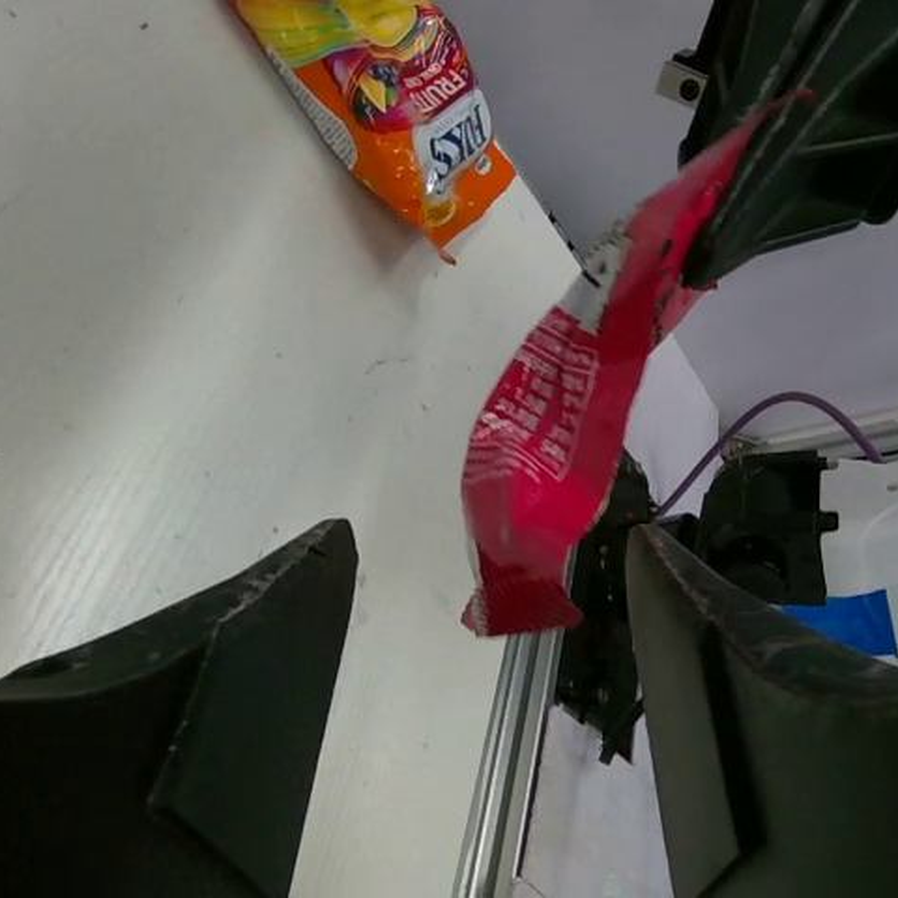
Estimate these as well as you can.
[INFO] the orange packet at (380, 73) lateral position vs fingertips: Left 5.7 centimeters.
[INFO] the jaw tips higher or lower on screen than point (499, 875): Higher.
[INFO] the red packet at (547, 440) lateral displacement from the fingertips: Right 1.1 centimeters.
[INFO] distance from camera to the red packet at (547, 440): 11.7 centimeters.
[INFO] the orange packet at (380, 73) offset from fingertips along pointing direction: 26.2 centimeters.
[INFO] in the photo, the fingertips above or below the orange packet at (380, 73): Below.
